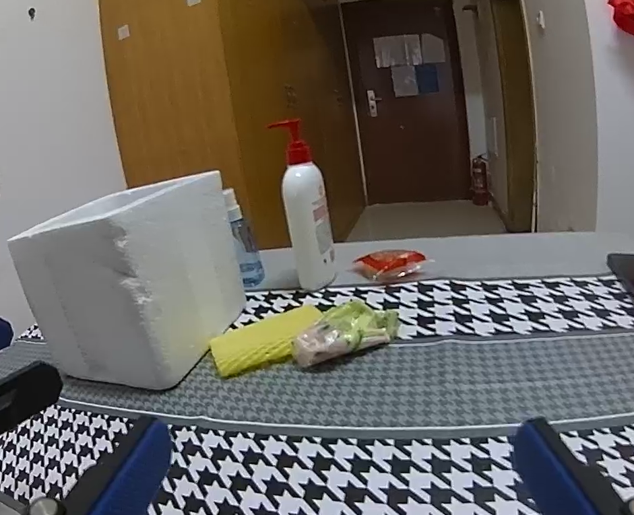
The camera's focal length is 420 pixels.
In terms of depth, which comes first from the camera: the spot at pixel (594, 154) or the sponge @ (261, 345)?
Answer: sponge @ (261, 345)
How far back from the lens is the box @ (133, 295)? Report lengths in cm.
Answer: 30.3
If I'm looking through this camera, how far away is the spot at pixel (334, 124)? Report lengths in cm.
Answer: 301.9
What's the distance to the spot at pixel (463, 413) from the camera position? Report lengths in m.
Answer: 0.252
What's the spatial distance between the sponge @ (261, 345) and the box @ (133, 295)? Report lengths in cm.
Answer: 12.0
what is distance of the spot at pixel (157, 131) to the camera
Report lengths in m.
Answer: 1.574
